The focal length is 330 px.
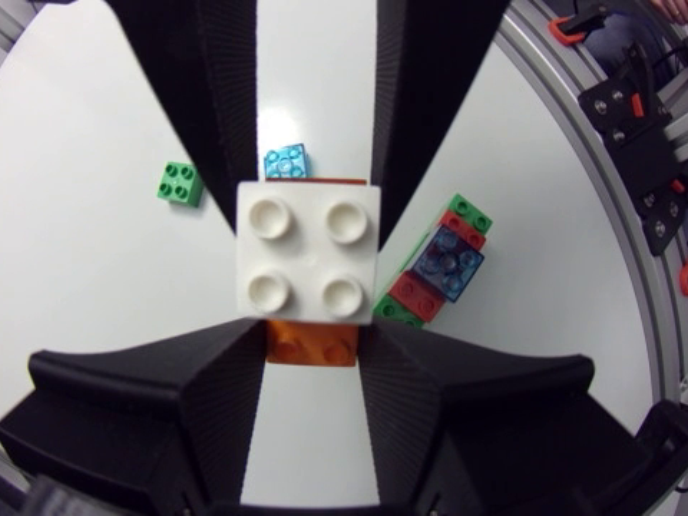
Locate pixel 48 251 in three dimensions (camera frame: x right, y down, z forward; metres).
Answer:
(-0.321, 0.001, 0.247)

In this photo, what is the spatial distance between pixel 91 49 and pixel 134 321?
14.81 inches

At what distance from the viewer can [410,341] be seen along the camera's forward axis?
2.67 inches

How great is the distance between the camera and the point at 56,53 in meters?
0.28

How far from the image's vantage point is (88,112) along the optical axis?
26.0 centimetres

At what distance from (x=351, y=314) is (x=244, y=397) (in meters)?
0.04

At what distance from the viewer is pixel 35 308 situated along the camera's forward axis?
242 mm

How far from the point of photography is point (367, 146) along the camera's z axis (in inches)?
9.60

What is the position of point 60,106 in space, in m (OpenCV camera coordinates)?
(-0.360, -0.189, 0.264)

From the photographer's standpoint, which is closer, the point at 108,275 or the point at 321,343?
the point at 321,343

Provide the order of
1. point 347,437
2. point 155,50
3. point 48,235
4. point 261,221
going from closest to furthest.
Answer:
1. point 155,50
2. point 261,221
3. point 347,437
4. point 48,235

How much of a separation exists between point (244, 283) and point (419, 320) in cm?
14.3

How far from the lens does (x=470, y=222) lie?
0.20 metres

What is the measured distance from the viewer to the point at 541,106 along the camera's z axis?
0.24 m

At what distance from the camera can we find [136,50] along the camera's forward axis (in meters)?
0.04

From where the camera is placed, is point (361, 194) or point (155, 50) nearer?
point (155, 50)

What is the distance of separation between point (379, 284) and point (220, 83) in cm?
19.4

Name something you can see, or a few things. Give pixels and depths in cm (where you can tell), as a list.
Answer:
- small green brick [177, 182]: 22.8 cm
- clear blue brick [285, 162]
- white brick [306, 254]: 7.0 cm
